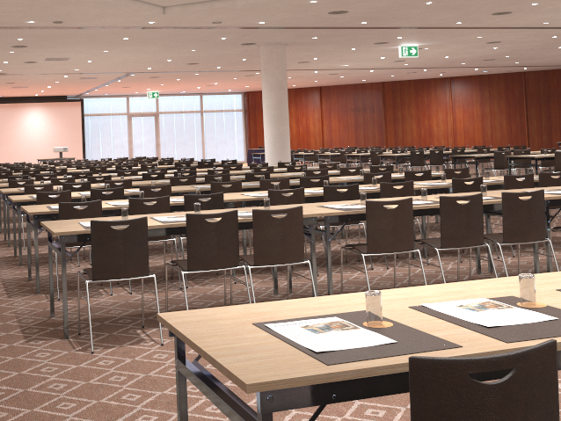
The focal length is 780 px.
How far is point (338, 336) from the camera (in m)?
2.604
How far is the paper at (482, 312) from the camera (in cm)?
282.2
